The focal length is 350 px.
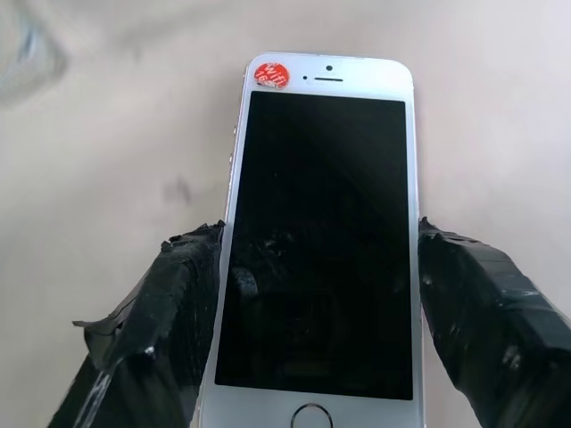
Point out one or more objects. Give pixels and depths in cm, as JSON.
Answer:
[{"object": "white smartphone", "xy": [321, 251], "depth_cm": 9.7}]

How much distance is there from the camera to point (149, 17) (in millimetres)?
131

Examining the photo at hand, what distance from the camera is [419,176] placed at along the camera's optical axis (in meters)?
0.120

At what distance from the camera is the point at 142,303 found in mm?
62

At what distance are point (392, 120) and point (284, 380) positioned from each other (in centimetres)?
8.3

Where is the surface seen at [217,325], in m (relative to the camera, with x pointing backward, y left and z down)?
(-0.093, 0.017, 0.029)

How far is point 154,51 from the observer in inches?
5.06

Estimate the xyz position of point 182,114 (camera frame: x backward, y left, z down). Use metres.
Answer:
(-0.123, 0.034, -0.035)

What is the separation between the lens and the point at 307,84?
11.5 centimetres

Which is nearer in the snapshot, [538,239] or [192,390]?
[192,390]

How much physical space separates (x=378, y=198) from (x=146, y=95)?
8.7 centimetres

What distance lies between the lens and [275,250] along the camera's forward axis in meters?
0.098

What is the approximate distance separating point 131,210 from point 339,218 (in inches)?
2.58

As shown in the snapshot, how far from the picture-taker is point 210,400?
87 mm

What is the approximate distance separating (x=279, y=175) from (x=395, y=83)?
2.02 inches

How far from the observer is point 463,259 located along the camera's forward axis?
0.072 m

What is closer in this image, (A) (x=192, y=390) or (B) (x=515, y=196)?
(A) (x=192, y=390)
